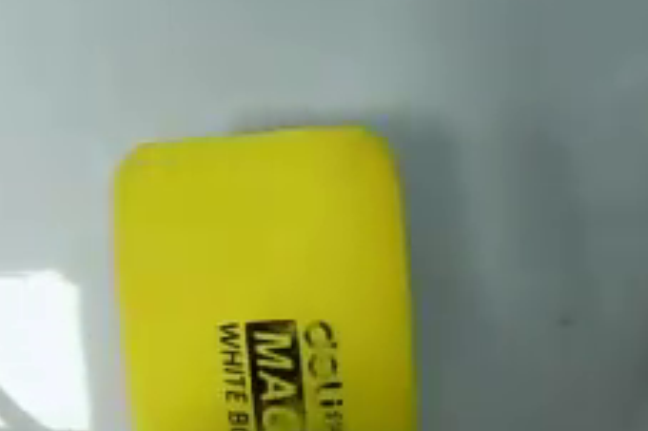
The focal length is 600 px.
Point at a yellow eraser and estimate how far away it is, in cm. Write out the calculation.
Location: (258, 241)
Edge pixels: (136, 429), (413, 410)
Apparent size = √((413 − 136)² + (429 − 410)²) = 278 px
Physical size ≈ 4.5 cm
Distance = focal length × physical size ÷ apparent size = 600 × 4.5 ÷ 278 = 9.7 cm
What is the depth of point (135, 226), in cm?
9.6
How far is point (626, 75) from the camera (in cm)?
13.0
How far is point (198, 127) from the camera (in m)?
0.13
